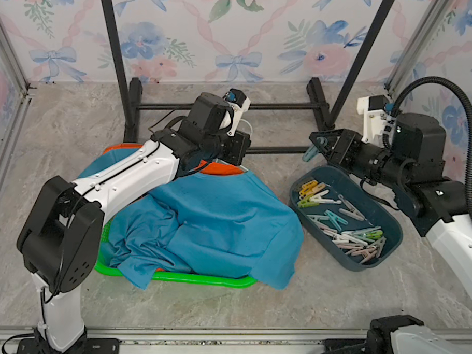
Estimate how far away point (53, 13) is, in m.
1.074
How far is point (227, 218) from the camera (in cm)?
80.7
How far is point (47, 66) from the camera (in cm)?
122.0
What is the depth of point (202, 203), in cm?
81.4
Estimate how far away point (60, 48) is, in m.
1.169
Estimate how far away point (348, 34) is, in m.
1.130
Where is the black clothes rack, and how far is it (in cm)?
(323, 121), 110.8 cm
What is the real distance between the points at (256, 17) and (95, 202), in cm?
77.4
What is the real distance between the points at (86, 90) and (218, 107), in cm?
65.9
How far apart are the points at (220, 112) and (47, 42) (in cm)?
68.7
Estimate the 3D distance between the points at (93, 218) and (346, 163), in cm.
43.9
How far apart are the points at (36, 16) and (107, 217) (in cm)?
79.9
